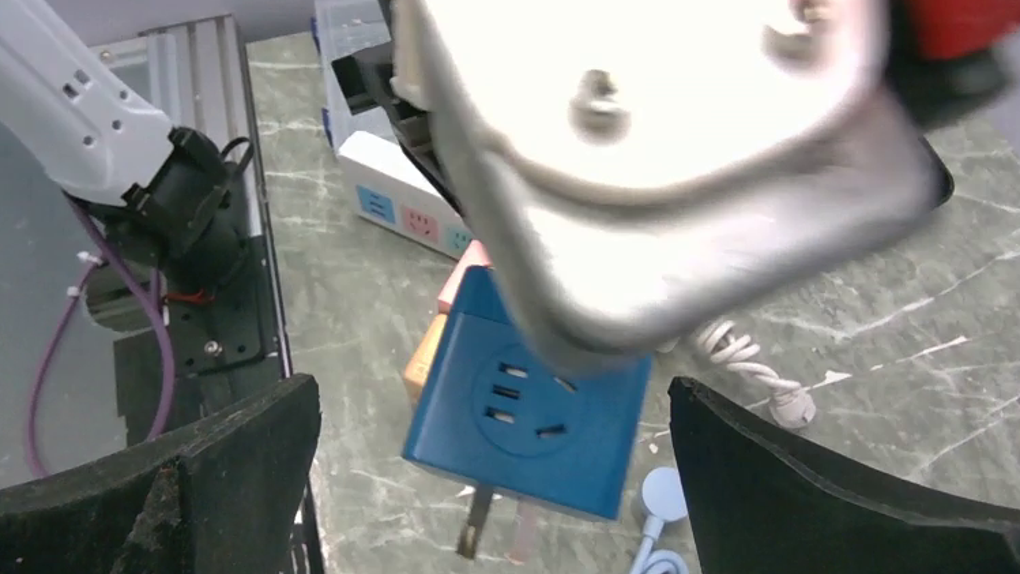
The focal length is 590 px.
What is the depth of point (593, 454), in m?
0.16
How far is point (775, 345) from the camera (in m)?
0.49
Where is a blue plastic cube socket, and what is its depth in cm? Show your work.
Position in the image: (522, 431)
Edges: (433, 361), (635, 430)
Span in the image = √((635 − 433)² + (430 − 361)²) = 213 px
Real span ≈ 5.8 cm
Depth = focal length × real span / span in the image = 590 × 5.8 / 213 = 16.1 cm
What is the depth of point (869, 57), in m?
0.05
